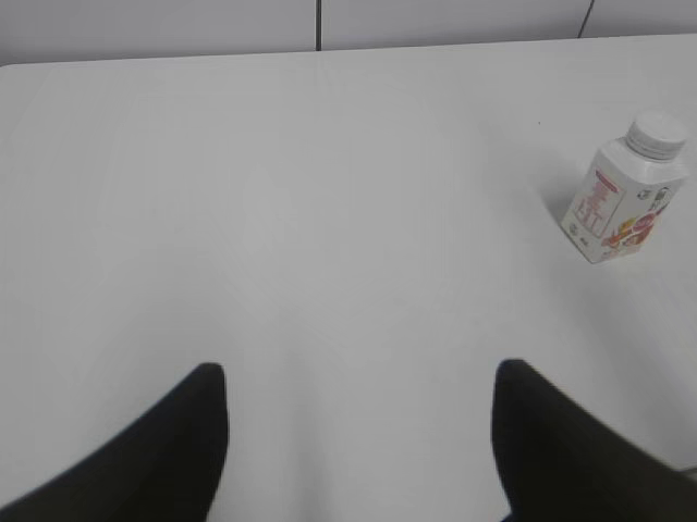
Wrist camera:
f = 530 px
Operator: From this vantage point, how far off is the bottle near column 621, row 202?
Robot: Around 0.433 m.
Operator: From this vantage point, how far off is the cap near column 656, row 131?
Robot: Around 0.412 m.
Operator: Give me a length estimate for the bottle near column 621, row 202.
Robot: Around 0.129 m.
